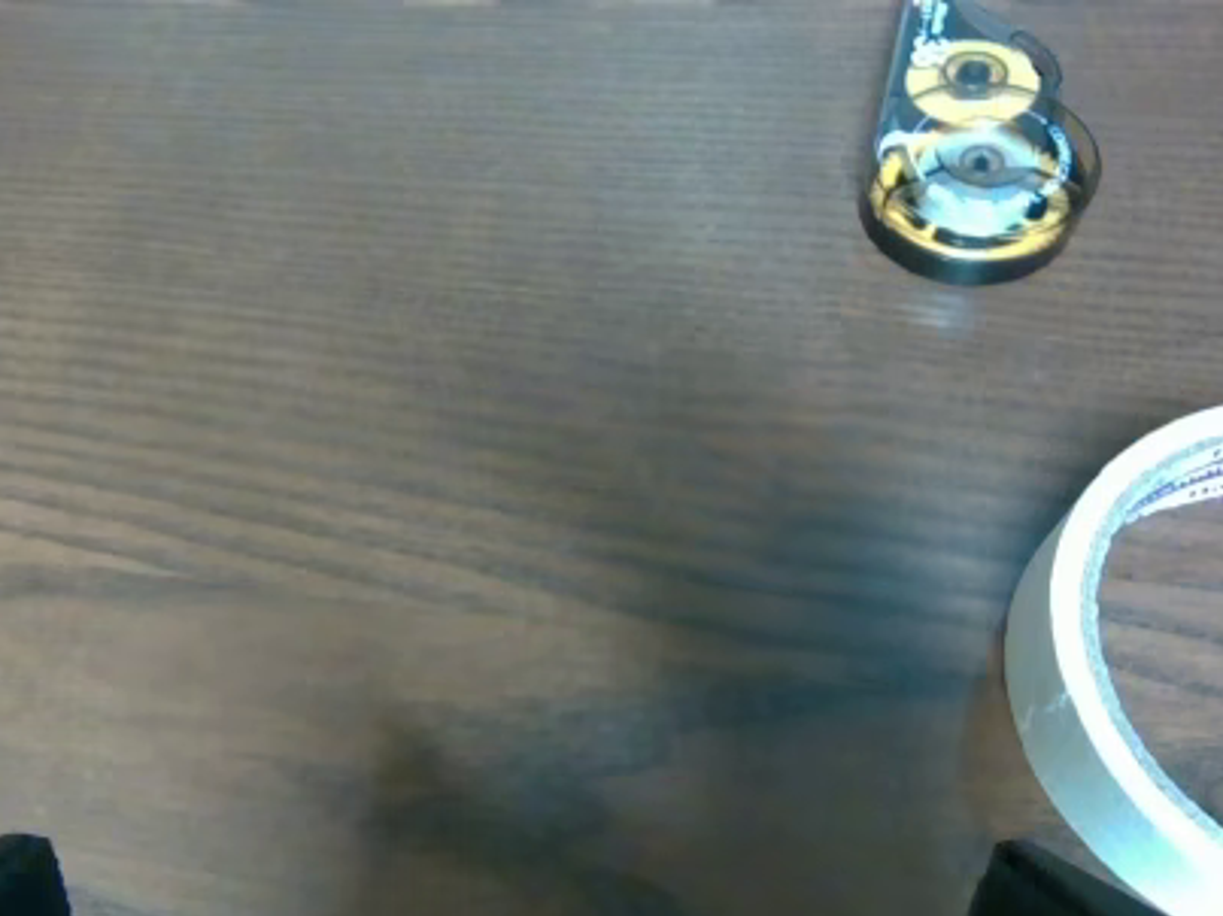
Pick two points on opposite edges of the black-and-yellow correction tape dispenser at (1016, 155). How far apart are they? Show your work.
True size ≈ 4.8 cm
Endpoints: (877, 123), (1095, 174)
Apparent size = √((1095 − 877)² + (174 − 123)²) = 224 px
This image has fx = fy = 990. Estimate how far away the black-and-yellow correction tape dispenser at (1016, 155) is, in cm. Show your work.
Distance = focal length × true size ÷ apparent size = 990 × 4.8 ÷ 224 = 21.2 cm
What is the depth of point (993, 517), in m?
0.190
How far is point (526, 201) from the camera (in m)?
0.241
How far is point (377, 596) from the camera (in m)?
0.200
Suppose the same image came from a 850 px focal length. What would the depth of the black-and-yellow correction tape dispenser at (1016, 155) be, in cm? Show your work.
Distance = focal length × true size ÷ apparent size = 850 × 4.8 ÷ 224 = 18.2 cm
